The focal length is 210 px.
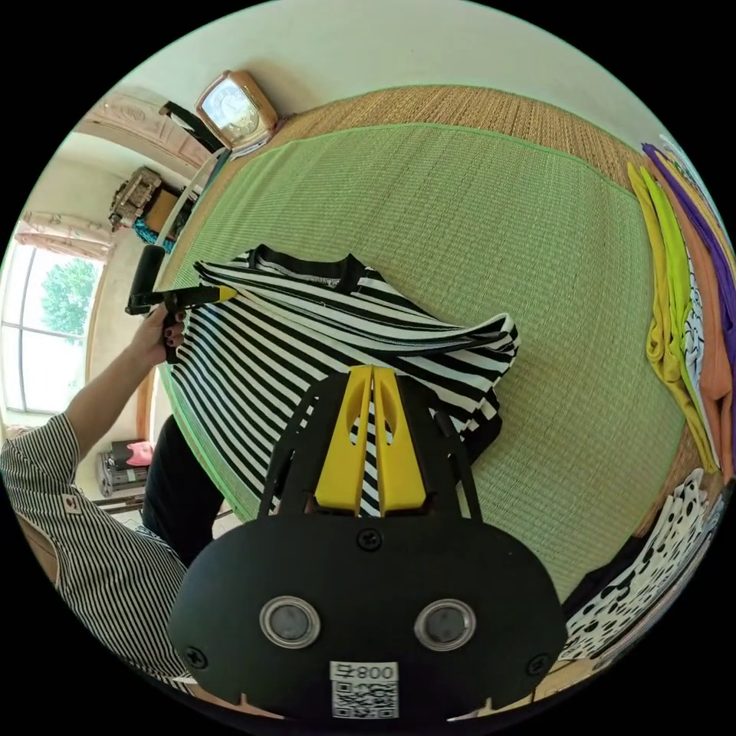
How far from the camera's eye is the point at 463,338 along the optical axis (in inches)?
6.59

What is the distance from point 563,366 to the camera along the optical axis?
14.3 centimetres

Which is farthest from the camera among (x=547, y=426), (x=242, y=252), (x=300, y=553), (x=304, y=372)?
(x=242, y=252)

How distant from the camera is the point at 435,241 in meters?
0.196

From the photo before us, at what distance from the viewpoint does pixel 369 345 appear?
0.681 feet

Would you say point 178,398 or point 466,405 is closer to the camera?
point 466,405

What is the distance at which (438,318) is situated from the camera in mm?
192

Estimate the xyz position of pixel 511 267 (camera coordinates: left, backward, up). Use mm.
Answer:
(-135, -165, 103)

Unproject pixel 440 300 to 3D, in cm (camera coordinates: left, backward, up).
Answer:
(-6.6, -19.2, 7.1)

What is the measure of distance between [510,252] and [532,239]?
0.107ft

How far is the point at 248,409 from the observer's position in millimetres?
275

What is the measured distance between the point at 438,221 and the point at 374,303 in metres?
0.122

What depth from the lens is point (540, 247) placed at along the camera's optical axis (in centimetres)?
15.1

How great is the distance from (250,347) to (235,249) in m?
0.251

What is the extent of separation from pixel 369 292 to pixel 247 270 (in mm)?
233

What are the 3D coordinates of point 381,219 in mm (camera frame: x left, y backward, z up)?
(-13, -222, 190)

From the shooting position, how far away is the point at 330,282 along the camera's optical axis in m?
0.236

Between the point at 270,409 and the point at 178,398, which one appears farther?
the point at 178,398

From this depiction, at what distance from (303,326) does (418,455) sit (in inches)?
8.54

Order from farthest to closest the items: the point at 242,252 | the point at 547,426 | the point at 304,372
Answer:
the point at 242,252, the point at 304,372, the point at 547,426

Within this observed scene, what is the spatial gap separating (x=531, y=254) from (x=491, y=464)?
0.667 ft

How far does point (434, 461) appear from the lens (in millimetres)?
70
